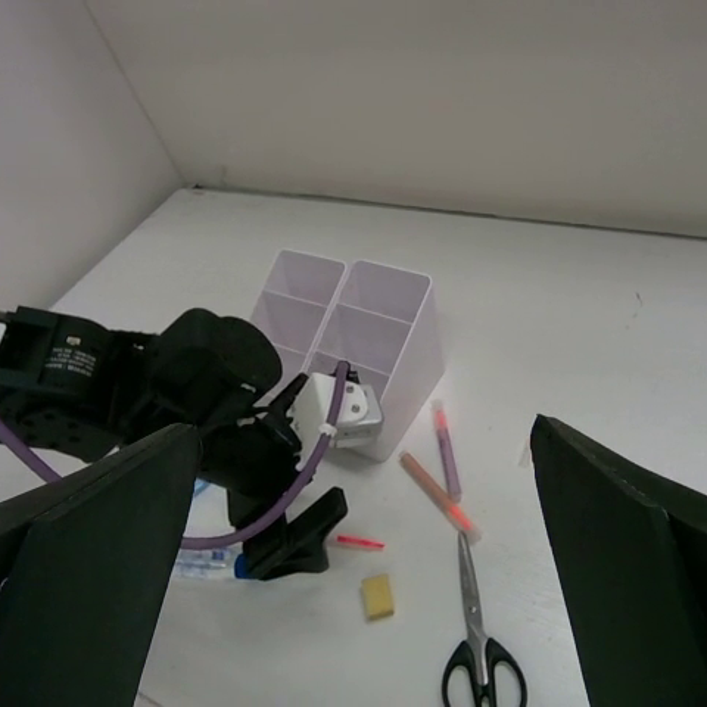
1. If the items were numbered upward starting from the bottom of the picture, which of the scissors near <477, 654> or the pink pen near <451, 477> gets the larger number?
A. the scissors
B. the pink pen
B.
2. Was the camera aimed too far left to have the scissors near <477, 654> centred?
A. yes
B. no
A.
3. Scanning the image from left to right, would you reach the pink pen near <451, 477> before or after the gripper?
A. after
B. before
A.
